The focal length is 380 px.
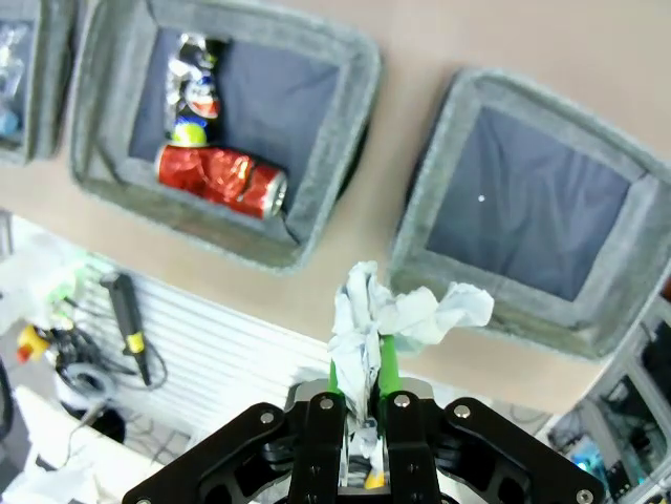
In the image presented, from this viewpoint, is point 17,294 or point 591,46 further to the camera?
point 17,294

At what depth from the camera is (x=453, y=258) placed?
400mm

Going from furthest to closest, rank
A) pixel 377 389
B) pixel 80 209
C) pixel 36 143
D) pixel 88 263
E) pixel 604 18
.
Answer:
pixel 88 263 → pixel 80 209 → pixel 36 143 → pixel 604 18 → pixel 377 389

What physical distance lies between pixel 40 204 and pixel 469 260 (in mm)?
587

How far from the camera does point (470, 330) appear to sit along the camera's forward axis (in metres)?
0.44

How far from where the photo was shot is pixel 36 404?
28.55 inches

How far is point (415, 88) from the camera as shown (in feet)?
1.11

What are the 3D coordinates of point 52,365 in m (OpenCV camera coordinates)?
(-0.716, 0.267, 0.773)

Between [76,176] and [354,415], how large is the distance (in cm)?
38.6

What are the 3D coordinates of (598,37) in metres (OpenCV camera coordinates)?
(0.274, -0.231, 0.280)

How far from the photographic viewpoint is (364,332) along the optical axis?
0.14m

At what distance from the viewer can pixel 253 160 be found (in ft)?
1.18

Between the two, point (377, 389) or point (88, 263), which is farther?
point (88, 263)

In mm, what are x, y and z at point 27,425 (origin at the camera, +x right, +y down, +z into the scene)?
(-897, 483, 793)

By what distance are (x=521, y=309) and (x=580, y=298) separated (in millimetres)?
81

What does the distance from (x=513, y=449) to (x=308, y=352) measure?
59.7 centimetres

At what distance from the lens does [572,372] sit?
0.45 m

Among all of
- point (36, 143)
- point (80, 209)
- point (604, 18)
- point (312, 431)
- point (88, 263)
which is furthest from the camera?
point (88, 263)

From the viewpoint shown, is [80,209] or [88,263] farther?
[88,263]

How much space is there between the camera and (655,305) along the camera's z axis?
1159 millimetres

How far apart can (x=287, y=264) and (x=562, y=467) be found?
0.970 ft

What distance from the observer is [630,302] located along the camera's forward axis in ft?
1.10

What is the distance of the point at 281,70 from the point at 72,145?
23.2 centimetres
